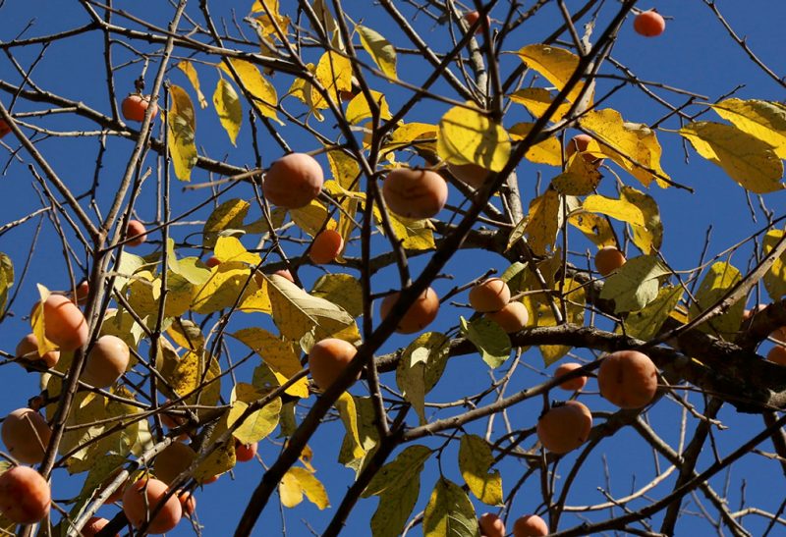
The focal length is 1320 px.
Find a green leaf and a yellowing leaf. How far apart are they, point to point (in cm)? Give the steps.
Green leaf: at (479, 469), depth ≈ 138.6 cm
Yellowing leaf: at (182, 133), depth ≈ 139.0 cm
Offset in the image plane ≈ 47.3 cm
Depth offset = 139.0 - 138.6 = 0.4 cm
Distance = sqrt(offset in the image plane^2 + depth offset^2) = sqrt(47.3^2 + 0.4^2) = 47.3 cm
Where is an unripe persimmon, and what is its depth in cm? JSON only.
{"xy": [415, 192], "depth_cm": 113.5}
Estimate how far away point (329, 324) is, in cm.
136.8
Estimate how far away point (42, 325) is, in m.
1.201
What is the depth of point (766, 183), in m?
1.347
